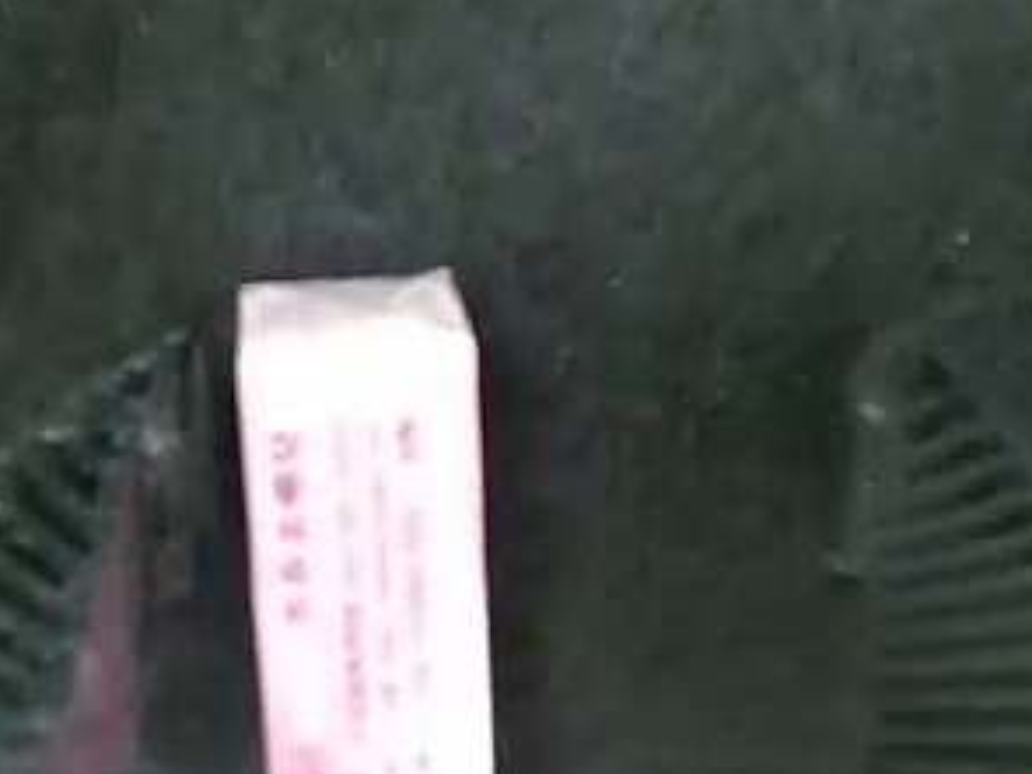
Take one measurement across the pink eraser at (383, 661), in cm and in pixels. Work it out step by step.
Physical size ≈ 1.7 cm
Endpoints: (256, 668), (487, 657)
Apparent size = √((487 − 256)² + (668 − 657)²) = 231 px
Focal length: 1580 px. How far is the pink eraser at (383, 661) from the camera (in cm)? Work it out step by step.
Depth = focal length × physical size / apparent size = 1580 × 1.7 / 231 = 11.6 cm
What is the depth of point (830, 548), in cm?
12.4
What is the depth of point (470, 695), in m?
0.12
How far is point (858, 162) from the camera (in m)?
0.12
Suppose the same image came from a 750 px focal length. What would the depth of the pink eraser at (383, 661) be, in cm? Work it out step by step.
Depth = focal length × physical size / apparent size = 750 × 1.7 / 231 = 5.5 cm
